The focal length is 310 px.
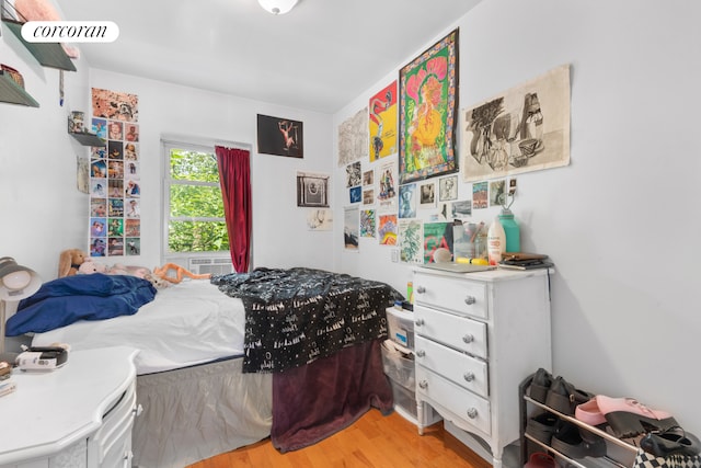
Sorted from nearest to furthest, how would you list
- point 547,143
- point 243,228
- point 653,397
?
point 653,397
point 547,143
point 243,228

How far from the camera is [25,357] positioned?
3.30 ft

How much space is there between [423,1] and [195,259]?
117 inches

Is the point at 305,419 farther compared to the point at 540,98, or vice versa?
the point at 305,419

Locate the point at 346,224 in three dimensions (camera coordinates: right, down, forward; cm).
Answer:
(-4, -11, 345)

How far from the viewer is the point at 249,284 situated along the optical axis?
8.04 feet

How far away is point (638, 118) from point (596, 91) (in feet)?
0.74

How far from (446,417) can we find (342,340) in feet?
2.64

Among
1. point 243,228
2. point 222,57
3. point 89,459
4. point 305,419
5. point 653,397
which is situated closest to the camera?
point 89,459

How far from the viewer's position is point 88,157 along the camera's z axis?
8.59 ft

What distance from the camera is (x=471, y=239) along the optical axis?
1854 mm

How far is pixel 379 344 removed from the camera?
7.52 ft

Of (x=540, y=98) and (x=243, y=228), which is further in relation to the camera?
(x=243, y=228)

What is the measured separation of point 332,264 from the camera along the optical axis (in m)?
3.68

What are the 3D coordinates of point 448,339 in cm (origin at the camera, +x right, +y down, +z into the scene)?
(51, 54, 158)

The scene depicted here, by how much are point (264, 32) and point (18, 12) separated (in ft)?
4.17

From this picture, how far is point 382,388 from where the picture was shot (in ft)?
7.33

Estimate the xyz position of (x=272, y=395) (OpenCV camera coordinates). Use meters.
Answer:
(-0.49, 1.01, 1.91)

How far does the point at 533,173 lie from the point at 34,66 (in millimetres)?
2754

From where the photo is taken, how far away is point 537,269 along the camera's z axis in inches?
60.6

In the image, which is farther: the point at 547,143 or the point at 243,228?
the point at 243,228

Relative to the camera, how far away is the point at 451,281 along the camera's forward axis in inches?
61.3

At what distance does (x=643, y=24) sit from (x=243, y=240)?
319 centimetres
